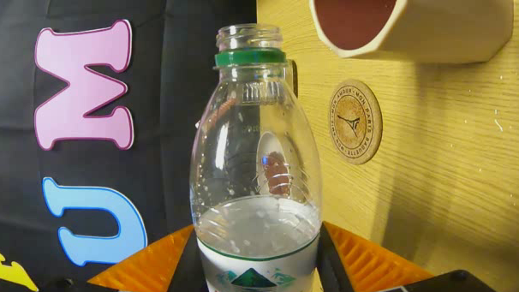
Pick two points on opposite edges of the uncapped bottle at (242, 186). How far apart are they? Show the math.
Real size ≈ 5.5 cm
Edges: (190, 186), (320, 186)
Size in pixels = 320 - 190 = 130 px
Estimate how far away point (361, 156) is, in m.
0.27
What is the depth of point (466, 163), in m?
0.15
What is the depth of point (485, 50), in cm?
11.9
